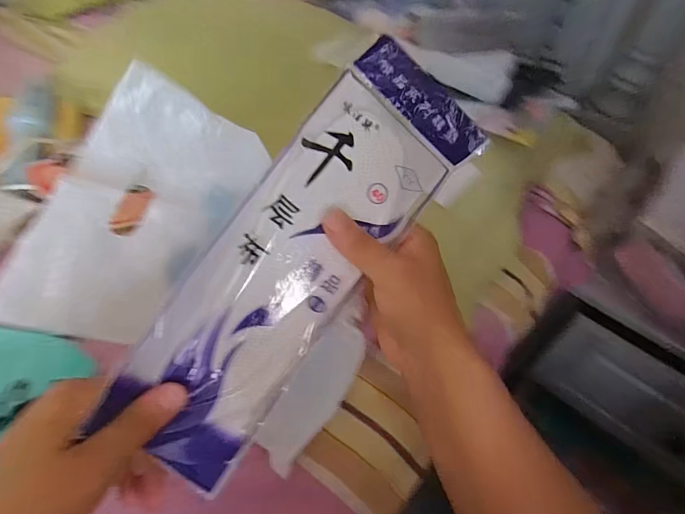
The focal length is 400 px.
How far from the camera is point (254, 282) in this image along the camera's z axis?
24.0 centimetres

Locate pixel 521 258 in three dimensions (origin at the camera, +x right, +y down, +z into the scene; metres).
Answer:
(0.210, 0.001, 0.465)

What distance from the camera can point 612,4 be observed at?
2.024 feet

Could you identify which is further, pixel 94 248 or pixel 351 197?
pixel 94 248

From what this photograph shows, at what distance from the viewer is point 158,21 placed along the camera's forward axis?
2.235 ft

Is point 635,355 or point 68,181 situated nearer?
point 68,181

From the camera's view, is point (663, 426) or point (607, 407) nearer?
point (663, 426)

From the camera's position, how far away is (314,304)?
24.9cm

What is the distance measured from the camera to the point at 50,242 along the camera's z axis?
0.883 ft

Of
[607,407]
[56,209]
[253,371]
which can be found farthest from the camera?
[607,407]

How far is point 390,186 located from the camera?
0.26 metres

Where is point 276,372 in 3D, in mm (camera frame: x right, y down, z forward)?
(-40, 70, 246)

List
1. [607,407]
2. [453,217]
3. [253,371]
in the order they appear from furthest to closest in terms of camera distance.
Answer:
[607,407] → [453,217] → [253,371]

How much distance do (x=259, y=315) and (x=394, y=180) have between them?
123 millimetres

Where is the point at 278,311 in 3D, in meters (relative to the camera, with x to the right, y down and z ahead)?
(-0.039, 0.033, 0.246)

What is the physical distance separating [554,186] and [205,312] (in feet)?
1.69

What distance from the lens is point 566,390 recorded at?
587mm

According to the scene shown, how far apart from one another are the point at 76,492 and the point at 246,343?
103 mm

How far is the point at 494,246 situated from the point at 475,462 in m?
0.26

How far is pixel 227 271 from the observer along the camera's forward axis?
235 mm

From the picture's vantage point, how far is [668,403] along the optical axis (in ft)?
1.56

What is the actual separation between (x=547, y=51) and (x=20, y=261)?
2.439ft

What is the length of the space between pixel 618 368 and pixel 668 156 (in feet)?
0.90
